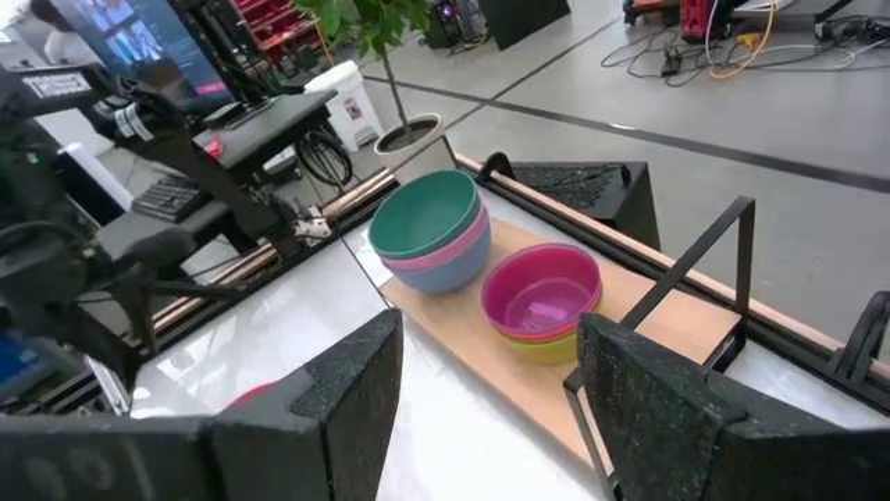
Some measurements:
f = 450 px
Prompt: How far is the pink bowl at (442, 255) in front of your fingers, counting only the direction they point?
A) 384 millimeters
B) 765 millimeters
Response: A) 384 millimeters

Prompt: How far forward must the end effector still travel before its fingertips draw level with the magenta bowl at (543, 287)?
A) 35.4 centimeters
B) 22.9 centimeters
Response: A) 35.4 centimeters

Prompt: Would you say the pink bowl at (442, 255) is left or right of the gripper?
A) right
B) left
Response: B) left

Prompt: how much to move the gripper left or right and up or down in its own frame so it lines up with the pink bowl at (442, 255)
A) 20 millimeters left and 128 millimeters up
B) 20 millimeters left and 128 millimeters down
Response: B) 20 millimeters left and 128 millimeters down

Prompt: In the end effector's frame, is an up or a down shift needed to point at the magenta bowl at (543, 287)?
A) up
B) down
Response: B) down

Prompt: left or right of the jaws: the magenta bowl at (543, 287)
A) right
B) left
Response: A) right

